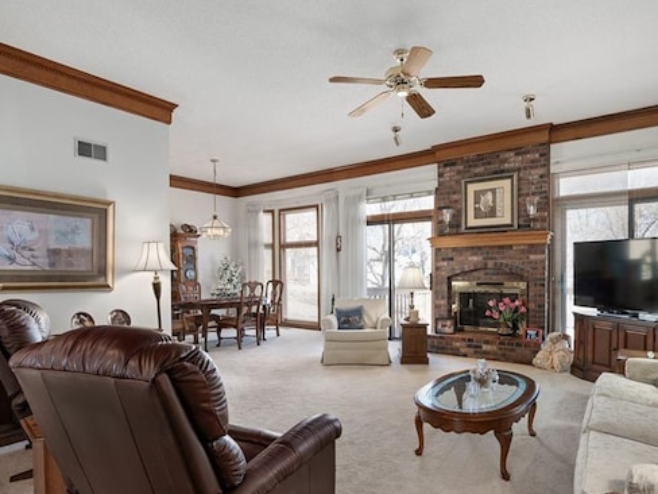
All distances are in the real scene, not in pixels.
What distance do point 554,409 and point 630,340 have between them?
3.95 ft

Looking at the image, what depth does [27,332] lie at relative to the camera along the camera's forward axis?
6.31 ft

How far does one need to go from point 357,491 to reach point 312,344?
4271mm

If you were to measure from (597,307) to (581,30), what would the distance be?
2831mm

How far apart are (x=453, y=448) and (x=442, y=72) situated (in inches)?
118

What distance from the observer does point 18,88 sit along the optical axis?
3.60 m

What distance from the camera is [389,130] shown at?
17.5 ft

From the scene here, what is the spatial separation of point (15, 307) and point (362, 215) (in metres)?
5.50

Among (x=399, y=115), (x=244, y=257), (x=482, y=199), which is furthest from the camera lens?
(x=244, y=257)

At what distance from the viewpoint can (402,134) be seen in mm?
5481

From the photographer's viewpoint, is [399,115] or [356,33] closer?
[356,33]

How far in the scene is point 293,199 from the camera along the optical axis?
824 centimetres

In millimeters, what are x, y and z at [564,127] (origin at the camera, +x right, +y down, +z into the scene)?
(2867, -1449, 5038)

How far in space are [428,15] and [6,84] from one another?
326 cm

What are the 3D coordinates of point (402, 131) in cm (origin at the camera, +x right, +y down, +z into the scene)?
(94, -145, 536)

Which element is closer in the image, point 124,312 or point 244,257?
point 124,312

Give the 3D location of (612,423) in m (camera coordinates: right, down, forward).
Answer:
(1.47, 0.91, 2.09)

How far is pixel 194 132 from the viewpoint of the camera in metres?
5.43

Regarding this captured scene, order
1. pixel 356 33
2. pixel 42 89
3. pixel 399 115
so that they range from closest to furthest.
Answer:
pixel 356 33 < pixel 42 89 < pixel 399 115

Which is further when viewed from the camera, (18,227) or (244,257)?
(244,257)

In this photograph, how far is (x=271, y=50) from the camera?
3.36 metres

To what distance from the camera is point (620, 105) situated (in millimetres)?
4411

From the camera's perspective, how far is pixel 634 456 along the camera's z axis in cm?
172
